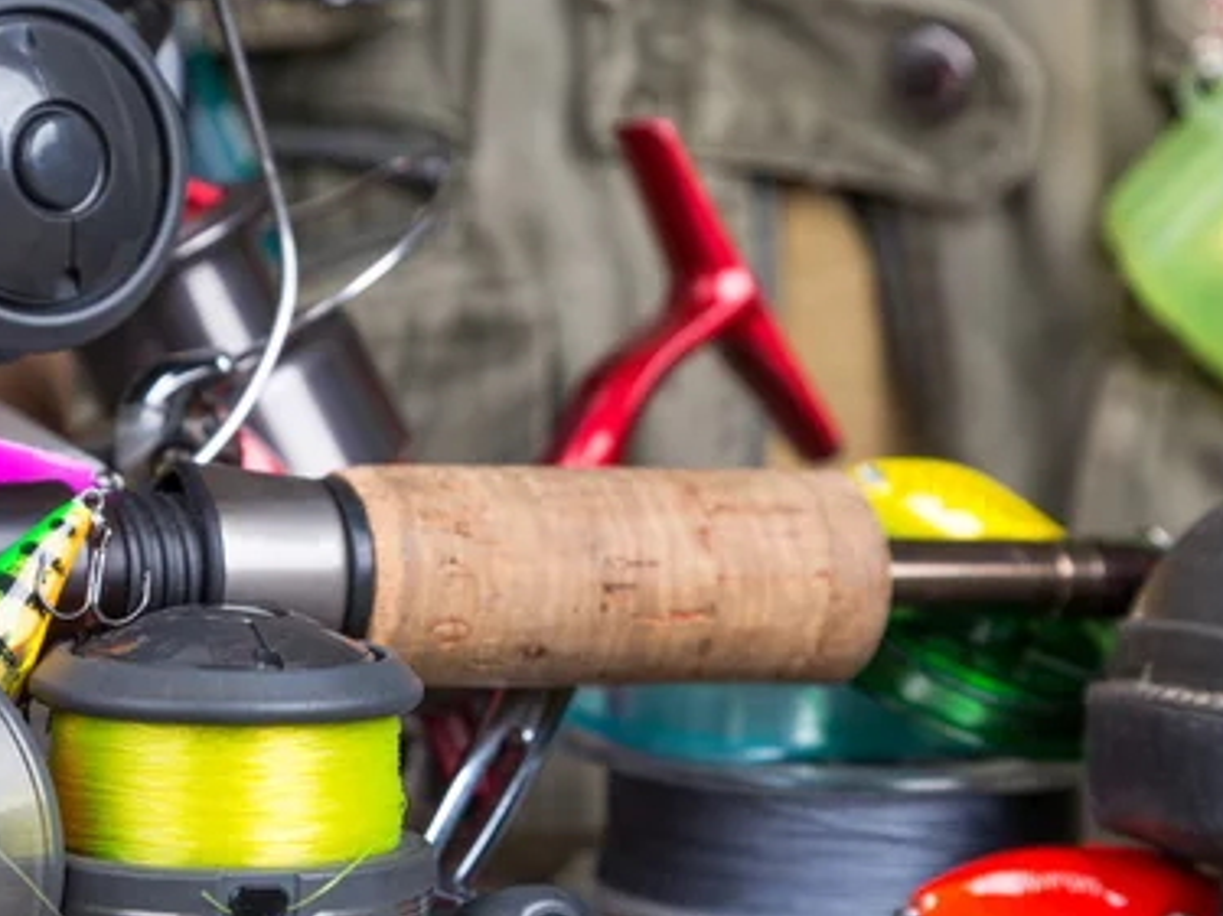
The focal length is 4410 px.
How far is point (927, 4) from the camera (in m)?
0.753
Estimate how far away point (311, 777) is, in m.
0.486
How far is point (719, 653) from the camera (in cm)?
56.1
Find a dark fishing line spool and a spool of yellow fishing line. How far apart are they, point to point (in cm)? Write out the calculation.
Dark fishing line spool: at (810, 839), depth: about 59.0 cm
Spool of yellow fishing line: at (233, 862), depth: about 48.4 cm
Gap in the image plane: about 6.8 cm
Depth gap = 59.0 - 48.4 = 10.6 cm
Straight-line distance = sqrt(gap in the image plane^2 + depth gap^2) = sqrt(6.8^2 + 10.6^2) = 12.6 cm
